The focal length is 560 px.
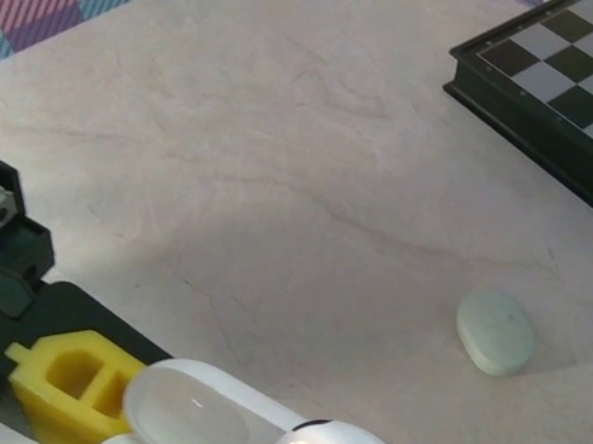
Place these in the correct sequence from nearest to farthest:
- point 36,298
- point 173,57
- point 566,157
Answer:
point 36,298 < point 566,157 < point 173,57

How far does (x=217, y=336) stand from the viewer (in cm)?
39.0

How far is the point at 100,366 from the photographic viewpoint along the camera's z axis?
0.133 metres

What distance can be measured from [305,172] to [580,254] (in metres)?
0.229

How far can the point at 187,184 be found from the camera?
1.572 feet

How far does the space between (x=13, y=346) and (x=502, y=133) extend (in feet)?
1.482

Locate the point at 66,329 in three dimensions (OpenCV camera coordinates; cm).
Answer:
(-5.3, 2.5, 13.1)

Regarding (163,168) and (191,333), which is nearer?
(191,333)

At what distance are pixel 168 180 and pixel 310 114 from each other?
140 millimetres

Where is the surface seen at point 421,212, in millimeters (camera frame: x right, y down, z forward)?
(100, -7, 445)

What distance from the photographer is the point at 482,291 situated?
0.369 metres

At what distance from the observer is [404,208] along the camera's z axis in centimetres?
44.9

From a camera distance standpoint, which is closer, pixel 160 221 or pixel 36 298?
pixel 36 298

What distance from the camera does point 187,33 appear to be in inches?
23.94

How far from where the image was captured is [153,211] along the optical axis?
463 mm

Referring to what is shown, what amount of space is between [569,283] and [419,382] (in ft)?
0.459

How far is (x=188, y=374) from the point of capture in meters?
0.119

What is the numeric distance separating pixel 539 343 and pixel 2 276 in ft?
1.122

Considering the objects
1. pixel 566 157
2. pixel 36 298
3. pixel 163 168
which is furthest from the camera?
pixel 163 168

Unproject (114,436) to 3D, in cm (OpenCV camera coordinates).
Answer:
(-4.1, 4.9, 12.7)

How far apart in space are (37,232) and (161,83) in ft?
1.386

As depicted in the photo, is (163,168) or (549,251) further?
(163,168)

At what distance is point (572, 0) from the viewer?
0.541m
